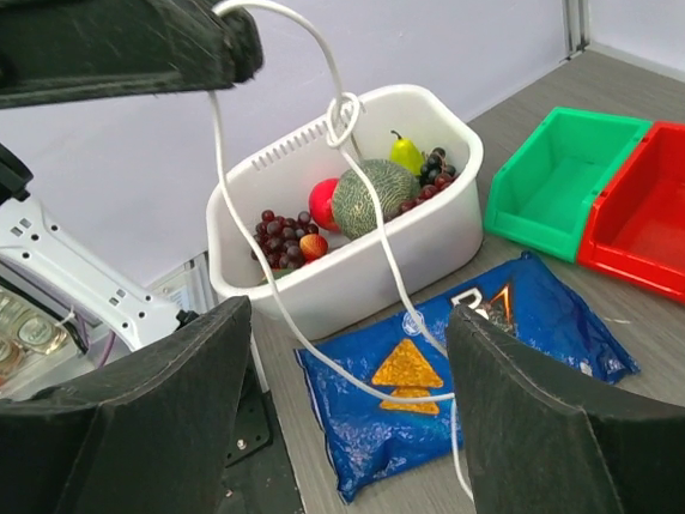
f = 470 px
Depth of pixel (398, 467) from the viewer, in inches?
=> 17.7
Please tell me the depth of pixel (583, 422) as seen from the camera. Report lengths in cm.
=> 6.0
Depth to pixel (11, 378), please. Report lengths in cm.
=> 83.4
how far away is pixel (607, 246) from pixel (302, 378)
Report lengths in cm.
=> 38.8
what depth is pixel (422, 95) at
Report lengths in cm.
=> 61.1
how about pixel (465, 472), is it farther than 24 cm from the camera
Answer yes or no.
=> Yes
